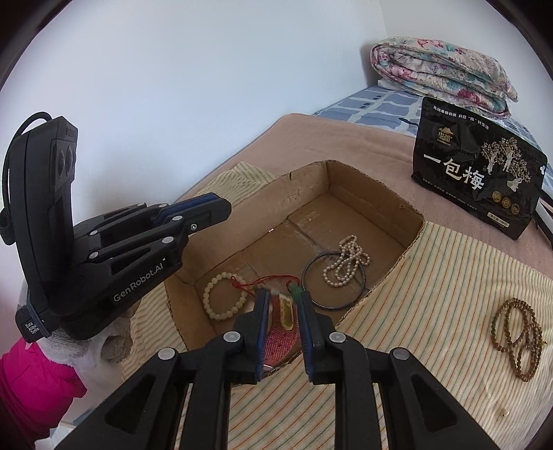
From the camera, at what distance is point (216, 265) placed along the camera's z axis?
27.6 cm

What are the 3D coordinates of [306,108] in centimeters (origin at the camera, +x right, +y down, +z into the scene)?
(9.3, -43.5, 60.3)

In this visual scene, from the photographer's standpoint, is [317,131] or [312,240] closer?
[312,240]

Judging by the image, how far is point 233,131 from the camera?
18.33 inches

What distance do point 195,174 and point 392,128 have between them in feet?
1.690

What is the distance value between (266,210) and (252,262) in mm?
70

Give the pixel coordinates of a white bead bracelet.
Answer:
(225, 296)

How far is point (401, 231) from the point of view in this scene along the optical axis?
0.221 meters

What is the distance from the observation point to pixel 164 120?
33.2 cm

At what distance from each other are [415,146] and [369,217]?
6.01 inches

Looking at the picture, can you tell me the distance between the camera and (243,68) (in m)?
0.386

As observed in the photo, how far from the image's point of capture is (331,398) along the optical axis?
0.505 ft

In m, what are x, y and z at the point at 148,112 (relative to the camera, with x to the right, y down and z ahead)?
(-0.249, -0.246, 0.298)

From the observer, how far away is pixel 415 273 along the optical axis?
208mm

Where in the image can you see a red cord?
[265, 279]

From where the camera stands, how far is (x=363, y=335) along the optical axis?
18.5 cm

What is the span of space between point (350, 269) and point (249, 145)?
40.9cm

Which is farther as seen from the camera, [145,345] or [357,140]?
[357,140]

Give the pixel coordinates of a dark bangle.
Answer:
(334, 280)

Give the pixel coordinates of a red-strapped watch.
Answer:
(282, 325)

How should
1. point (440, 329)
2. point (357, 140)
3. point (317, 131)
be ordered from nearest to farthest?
1. point (440, 329)
2. point (357, 140)
3. point (317, 131)

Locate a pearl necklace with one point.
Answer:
(346, 261)
